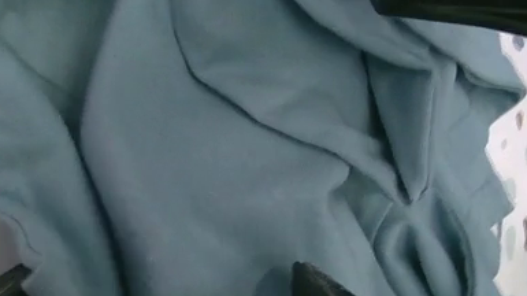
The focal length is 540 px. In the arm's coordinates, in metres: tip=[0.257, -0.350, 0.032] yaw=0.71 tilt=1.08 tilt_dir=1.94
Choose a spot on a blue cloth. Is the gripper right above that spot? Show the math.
Blue cloth: pixel (210, 119)
Going straight down, the gripper lands at: (169, 273)
Gap right in the image ~ 0.009 m
Gap up in the image ~ 0.043 m
Image right, in the arm's axes = (cos(yaw), sin(yaw)) = (cos(0.71), sin(0.71)) = (0.758, 0.652)
Image up, in the arm's axes = (-sin(yaw), cos(yaw)) = (-0.652, 0.758)
Move = gap right * image right + gap up * image up = 0.009 * (0.758, 0.652) + 0.043 * (-0.652, 0.758) = (-0.021, 0.038) m
New position = tip + move = (0.257, -0.350) + (-0.021, 0.038) = (0.236, -0.312) m
Length of the move = sqrt((-0.021)**2 + 0.038**2) = 0.043 m
Lined up (within 0.02 m)? 0.043 >= 0.02, so no
